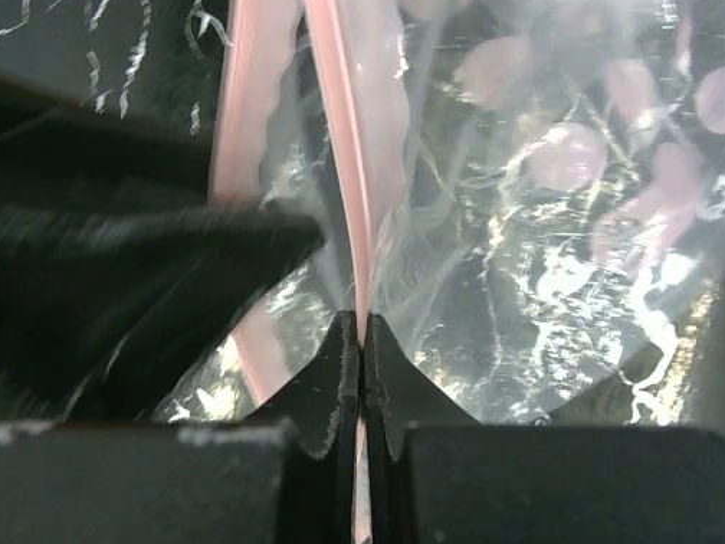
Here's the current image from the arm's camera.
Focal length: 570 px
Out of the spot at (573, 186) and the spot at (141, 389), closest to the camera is the spot at (141, 389).
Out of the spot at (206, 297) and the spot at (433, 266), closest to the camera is the spot at (206, 297).
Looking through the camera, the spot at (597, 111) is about nine inches away.
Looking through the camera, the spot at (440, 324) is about ten inches away.
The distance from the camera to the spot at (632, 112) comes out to nine inches.
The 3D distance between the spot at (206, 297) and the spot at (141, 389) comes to one inch.
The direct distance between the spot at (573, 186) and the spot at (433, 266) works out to three inches.
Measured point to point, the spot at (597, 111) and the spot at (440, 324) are four inches apart.
